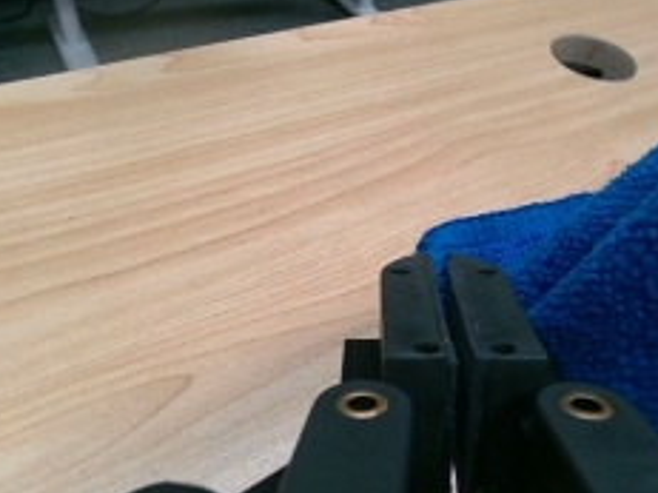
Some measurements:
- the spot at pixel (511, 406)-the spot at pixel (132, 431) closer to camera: The spot at pixel (511, 406)
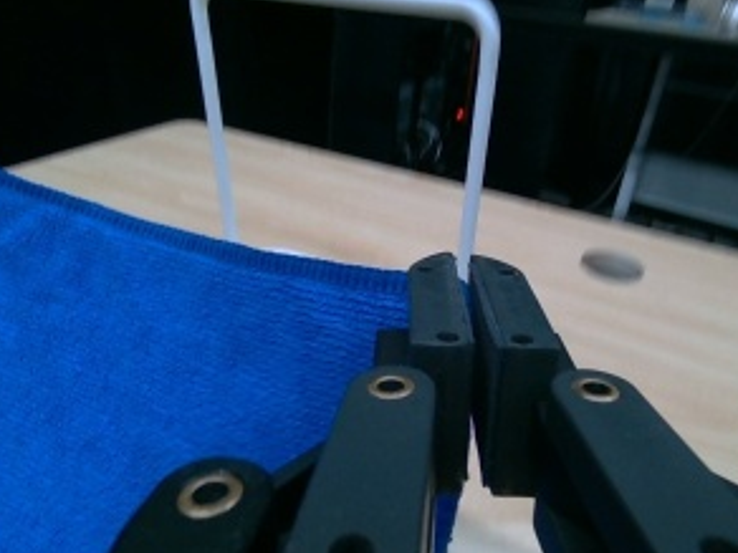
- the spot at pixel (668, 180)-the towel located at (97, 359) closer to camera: The towel located at (97, 359)
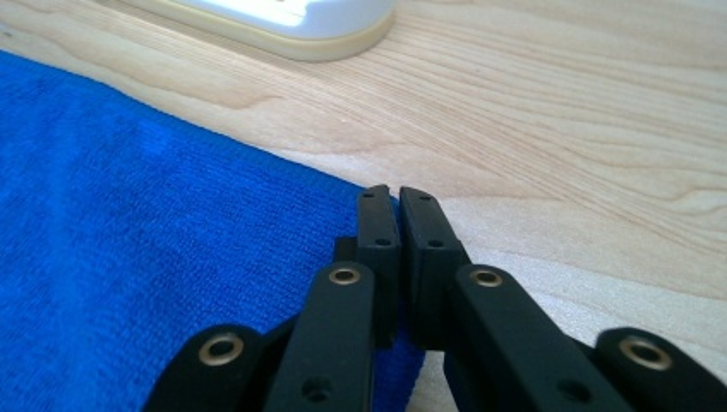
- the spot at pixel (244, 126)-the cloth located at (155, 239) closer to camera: The cloth located at (155, 239)
